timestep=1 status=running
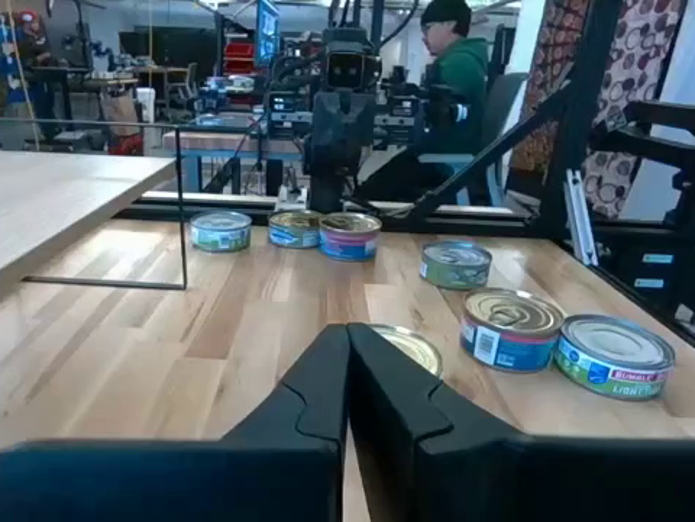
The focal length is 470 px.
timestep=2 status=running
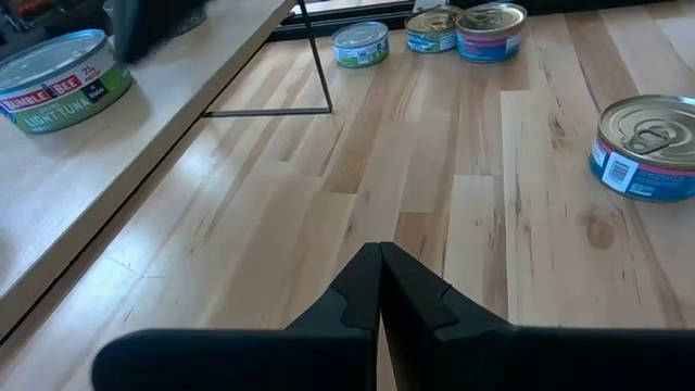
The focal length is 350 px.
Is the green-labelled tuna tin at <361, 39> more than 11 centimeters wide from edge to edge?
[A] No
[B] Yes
[A] No

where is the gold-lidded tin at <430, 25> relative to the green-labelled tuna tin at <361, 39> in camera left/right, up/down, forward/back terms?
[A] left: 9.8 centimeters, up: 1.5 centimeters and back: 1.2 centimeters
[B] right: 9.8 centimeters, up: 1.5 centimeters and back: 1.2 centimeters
[B] right: 9.8 centimeters, up: 1.5 centimeters and back: 1.2 centimeters

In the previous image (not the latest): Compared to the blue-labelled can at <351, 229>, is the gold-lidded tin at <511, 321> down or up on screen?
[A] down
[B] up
[A] down

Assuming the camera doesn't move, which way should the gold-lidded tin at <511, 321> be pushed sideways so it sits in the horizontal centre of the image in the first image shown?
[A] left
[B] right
[A] left

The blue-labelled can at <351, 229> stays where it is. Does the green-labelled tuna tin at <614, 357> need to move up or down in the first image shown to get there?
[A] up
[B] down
[A] up

